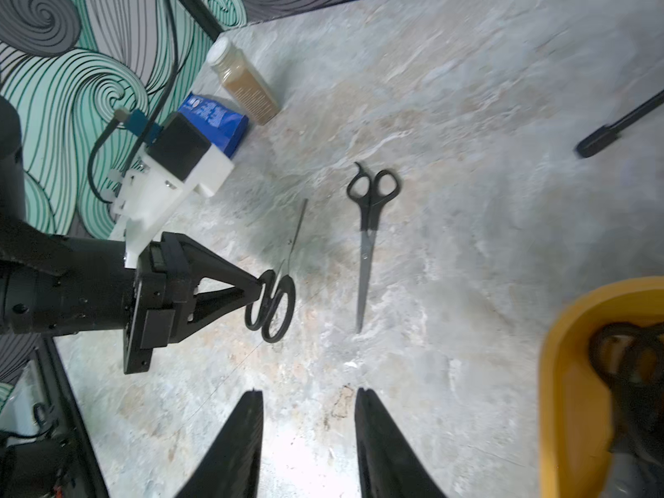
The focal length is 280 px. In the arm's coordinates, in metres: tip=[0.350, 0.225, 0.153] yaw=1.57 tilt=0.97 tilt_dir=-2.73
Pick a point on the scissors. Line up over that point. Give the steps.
Scissors: pixel (372, 199)
Going straight down, the gripper lands at: (405, 386)
Gap right in the picture ≈ -0.011 m
Gap up in the picture ≈ 0.157 m
Picture right, in the arm's axes = (cos(yaw), sin(yaw)) = (cos(1.57), sin(1.57)) = (0.001, 1.000)
Picture up, in the arm's axes = (-sin(yaw), cos(yaw)) = (-1.000, 0.001)
Move = gap right × picture right + gap up × picture up = -0.011 × (0.001, 1.000) + 0.157 × (-1.000, 0.001) = (-0.157, -0.011) m
Target = tip + move = (0.350, 0.225) + (-0.157, -0.011) = (0.193, 0.214) m
Length of the move = √((-0.157)² + (-0.011)²) = 0.157 m
Already lined up (within 0.02 m)? 0.157 ≥ 0.02, so no
